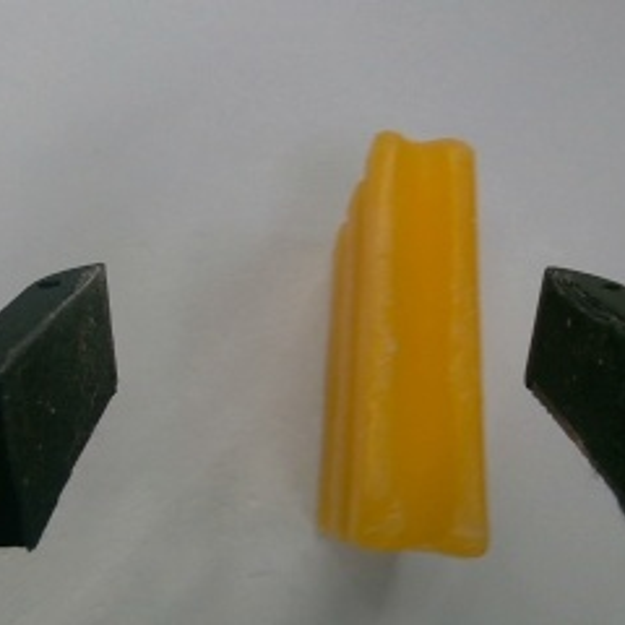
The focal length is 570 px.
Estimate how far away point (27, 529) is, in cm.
7.4
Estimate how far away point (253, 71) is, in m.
0.244
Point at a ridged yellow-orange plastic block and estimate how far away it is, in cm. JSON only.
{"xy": [402, 480], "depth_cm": 13.3}
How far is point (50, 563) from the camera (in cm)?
17.5
